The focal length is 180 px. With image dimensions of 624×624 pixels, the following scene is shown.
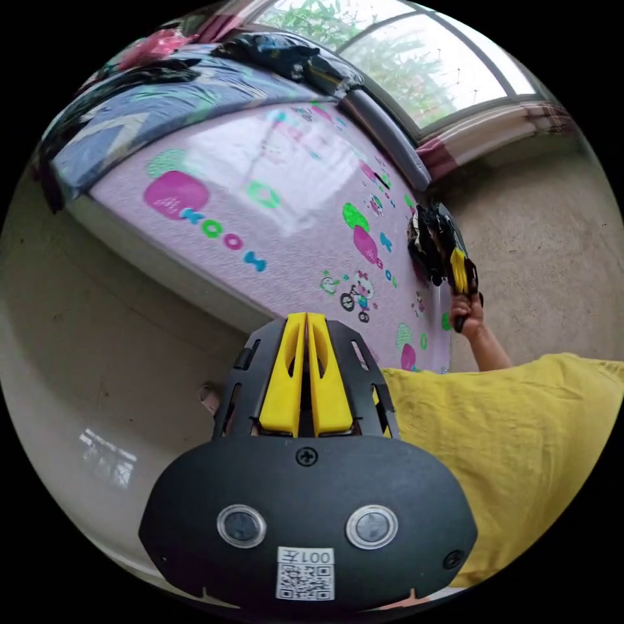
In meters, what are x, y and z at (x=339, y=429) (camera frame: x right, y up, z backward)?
(0.010, -0.042, -0.062)

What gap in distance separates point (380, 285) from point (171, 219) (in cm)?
58.8

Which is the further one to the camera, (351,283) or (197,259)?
(351,283)

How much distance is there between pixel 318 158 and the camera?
49.4 centimetres

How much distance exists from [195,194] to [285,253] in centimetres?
22.5

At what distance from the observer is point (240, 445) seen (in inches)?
1.89

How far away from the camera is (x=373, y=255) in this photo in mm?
584

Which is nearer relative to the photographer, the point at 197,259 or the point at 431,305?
the point at 197,259

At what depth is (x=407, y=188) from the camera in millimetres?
1066

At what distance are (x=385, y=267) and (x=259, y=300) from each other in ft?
1.606

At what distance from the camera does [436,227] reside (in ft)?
2.153

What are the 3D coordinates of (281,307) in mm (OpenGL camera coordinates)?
(-63, 20, -346)

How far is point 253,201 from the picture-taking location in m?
0.335

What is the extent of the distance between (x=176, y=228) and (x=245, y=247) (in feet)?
0.438

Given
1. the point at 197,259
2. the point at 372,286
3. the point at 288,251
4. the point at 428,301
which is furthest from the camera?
the point at 428,301

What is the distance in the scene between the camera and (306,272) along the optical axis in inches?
15.75

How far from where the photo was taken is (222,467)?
41 millimetres

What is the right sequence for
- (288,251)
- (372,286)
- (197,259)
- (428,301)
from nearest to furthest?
(197,259) < (288,251) < (372,286) < (428,301)

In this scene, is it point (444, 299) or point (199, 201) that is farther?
point (444, 299)

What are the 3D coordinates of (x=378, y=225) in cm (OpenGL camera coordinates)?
(25.2, 36.3, -64.7)

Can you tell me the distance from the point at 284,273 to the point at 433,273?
0.818 m

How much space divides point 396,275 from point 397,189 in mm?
694

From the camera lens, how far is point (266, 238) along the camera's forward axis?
347 millimetres
